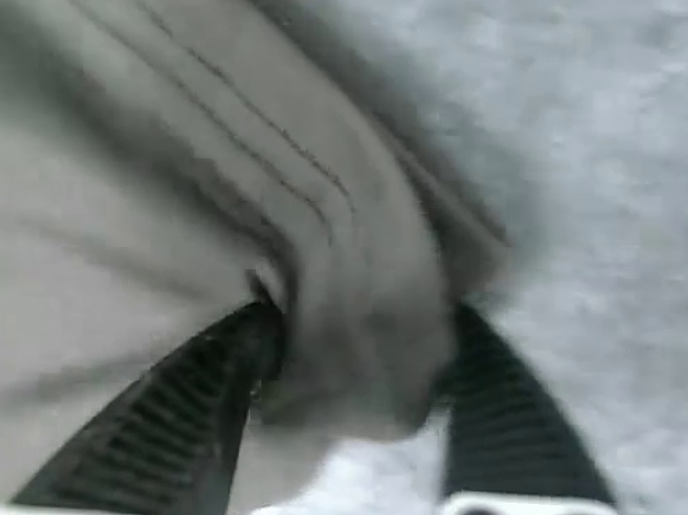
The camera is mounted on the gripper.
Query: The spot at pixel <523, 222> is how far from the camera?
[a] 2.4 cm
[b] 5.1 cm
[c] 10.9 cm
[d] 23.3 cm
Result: c
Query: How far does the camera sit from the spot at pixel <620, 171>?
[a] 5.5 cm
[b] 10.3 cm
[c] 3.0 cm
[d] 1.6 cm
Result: b
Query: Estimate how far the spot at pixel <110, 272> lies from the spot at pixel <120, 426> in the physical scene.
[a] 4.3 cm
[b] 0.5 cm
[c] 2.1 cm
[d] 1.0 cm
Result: a
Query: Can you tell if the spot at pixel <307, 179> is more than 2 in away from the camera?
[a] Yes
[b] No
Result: a
